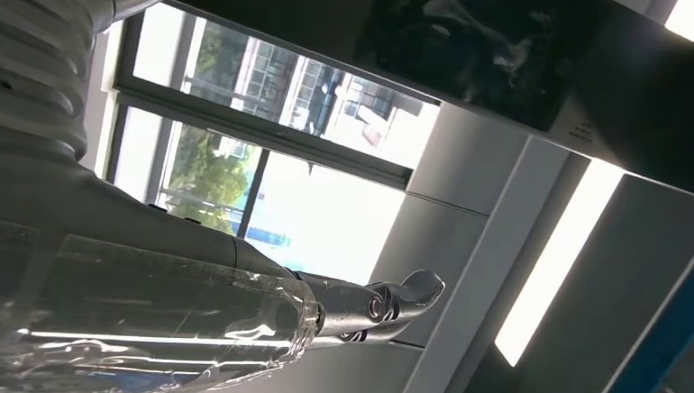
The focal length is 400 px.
Quick one: depth of point 482,64? I need it in centimeters. No need to be exact. -> 42 cm from the camera.
what is distance of point 140,153 to the camera
I need it in centimeters. No need to be exact. -> Its depth is about 281 cm.
Depth of point 226,120 from the viewer? I need it in centimeters. No need to be exact. -> Around 279 cm.
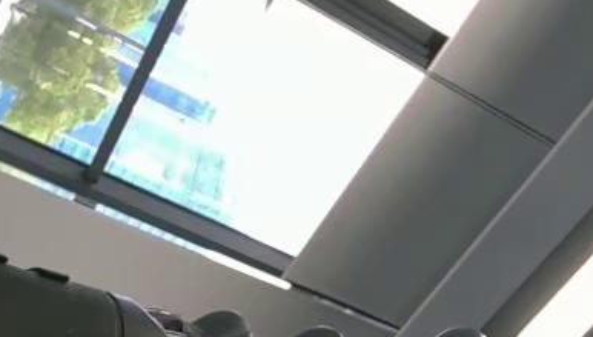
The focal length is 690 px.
Quick one: depth of point 277,51? I need it in centimeters. No need to be exact. -> 296 cm from the camera.
what is distance of point 289,231 to the camera
I need it in centimeters. No need to be exact. -> Its depth is about 337 cm.
Depth of point 218,51 from the viewer? I need it in centimeters. No need to be exact. -> Around 298 cm.
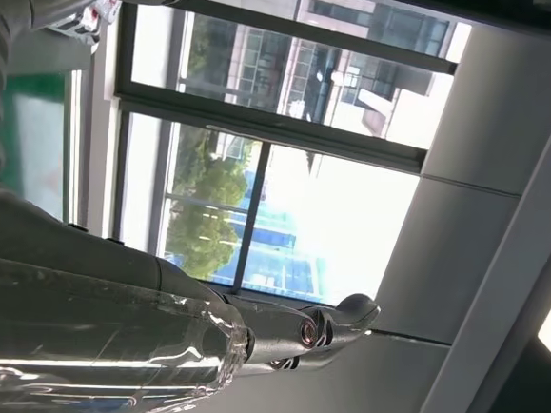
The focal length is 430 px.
Quick one: depth of point 208,115? I need it in centimeters. No need to be exact. -> 283 cm from the camera.
what is distance of point 360,382 to the camera
I need it in centimeters. No need to be exact. -> Its depth is about 325 cm.
Depth of point 324,78 from the viewer? I need it in centimeters. No need to be exact. -> Around 273 cm.
